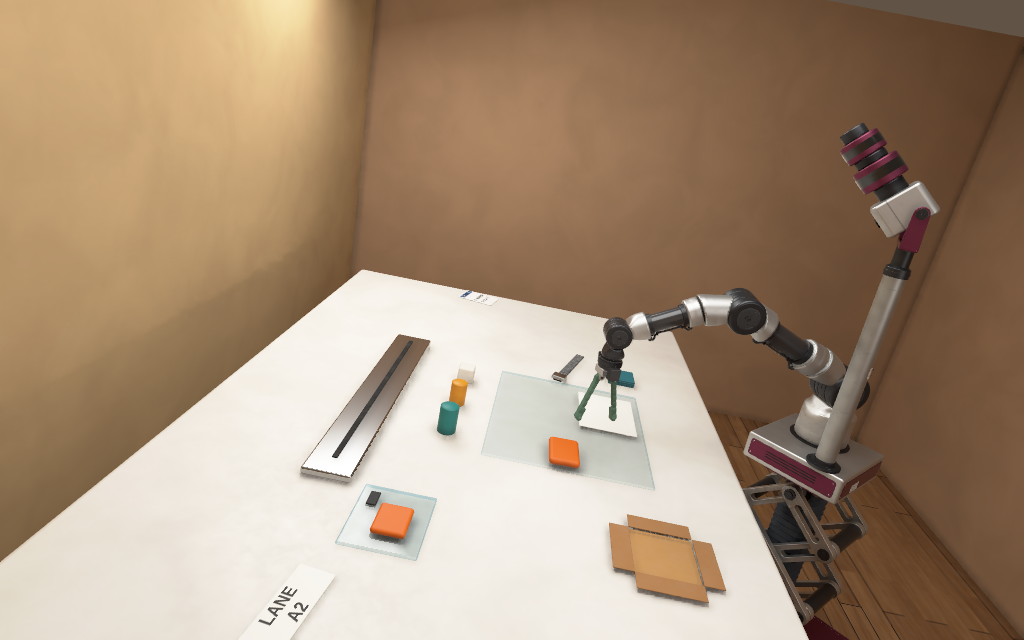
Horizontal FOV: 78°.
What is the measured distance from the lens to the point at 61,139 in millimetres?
1494

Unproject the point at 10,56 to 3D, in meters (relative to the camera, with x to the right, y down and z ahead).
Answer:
(-1.050, -0.552, 1.316)

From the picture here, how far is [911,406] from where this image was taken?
3.620 metres

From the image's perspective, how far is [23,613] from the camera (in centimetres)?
106.4

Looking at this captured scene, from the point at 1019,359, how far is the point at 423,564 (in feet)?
9.848

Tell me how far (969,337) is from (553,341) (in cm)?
226.6

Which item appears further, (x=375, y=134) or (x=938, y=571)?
(x=375, y=134)

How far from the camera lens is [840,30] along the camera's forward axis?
334.7cm

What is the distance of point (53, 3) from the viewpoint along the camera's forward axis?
1395 millimetres

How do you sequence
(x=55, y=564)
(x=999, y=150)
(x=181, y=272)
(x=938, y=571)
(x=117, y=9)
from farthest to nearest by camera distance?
(x=999, y=150)
(x=938, y=571)
(x=181, y=272)
(x=117, y=9)
(x=55, y=564)

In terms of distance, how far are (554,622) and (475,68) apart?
309.1cm

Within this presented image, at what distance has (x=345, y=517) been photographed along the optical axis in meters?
1.431

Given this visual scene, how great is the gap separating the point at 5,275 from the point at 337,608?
3.473 ft

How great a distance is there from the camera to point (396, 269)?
4.000m

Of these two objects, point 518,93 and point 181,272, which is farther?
point 518,93

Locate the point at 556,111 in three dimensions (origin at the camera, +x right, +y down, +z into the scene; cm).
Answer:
(25.5, -119.5, 360.5)

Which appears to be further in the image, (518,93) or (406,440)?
(518,93)

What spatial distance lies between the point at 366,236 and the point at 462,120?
0.936 meters

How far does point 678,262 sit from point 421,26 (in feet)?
6.626

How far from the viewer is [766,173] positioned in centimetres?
361.6

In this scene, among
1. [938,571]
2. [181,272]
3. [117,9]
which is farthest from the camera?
[938,571]

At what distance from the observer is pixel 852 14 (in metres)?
3.318

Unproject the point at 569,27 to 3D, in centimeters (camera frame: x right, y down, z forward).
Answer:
(31.6, -160.8, 345.6)
